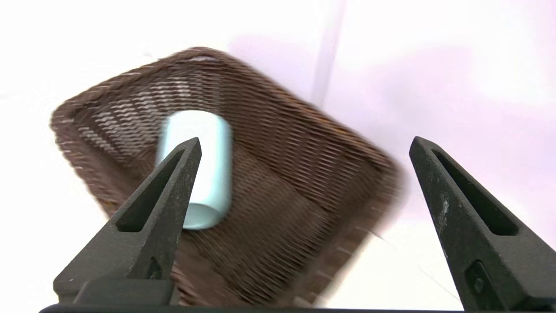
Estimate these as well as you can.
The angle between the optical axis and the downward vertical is 43 deg.
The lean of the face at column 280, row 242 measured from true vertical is 88 deg.
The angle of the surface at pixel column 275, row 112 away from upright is 11 deg.
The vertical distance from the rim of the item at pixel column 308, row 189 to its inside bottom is 4 inches.
